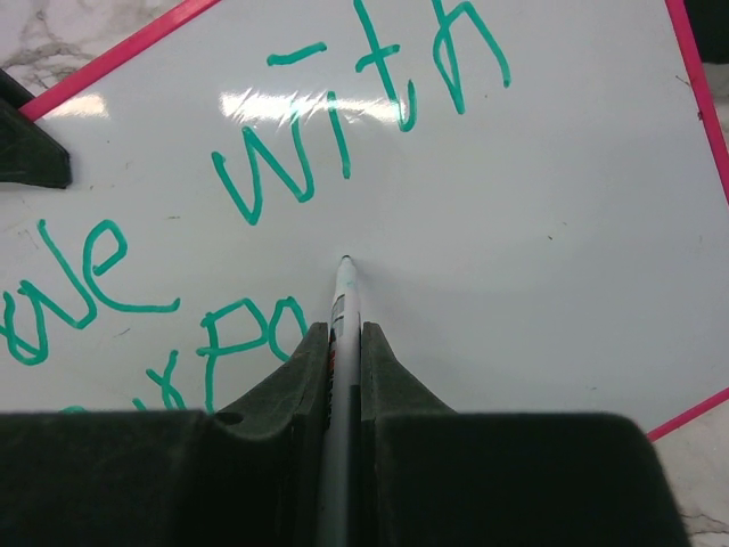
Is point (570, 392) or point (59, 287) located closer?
point (59, 287)

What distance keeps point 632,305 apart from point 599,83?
0.10 metres

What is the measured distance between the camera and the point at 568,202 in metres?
0.18

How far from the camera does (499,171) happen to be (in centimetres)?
17.6

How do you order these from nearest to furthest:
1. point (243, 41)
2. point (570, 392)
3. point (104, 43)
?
point (243, 41) → point (570, 392) → point (104, 43)

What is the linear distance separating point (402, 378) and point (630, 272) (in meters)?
0.15

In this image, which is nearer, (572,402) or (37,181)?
(37,181)

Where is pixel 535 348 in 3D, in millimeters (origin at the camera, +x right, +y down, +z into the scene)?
(76, 32, 201)

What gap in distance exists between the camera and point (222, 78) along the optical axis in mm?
155

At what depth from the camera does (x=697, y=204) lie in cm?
18.8

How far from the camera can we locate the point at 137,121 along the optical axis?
0.16m

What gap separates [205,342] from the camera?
0.18 metres

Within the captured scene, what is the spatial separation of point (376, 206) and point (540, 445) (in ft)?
0.48

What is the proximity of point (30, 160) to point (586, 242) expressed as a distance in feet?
0.70

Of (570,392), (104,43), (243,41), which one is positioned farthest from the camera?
(104,43)

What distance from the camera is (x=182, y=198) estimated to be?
16.5 centimetres

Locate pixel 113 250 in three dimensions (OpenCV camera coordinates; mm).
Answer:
(-96, -10, 167)

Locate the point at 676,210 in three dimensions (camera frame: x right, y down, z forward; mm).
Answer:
(131, -28, 188)

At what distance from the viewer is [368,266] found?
181 millimetres

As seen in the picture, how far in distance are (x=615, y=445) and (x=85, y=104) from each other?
0.18 metres

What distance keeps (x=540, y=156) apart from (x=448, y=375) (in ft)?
0.33

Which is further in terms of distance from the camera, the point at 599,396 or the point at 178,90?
the point at 599,396

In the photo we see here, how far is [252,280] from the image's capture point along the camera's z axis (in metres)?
0.18
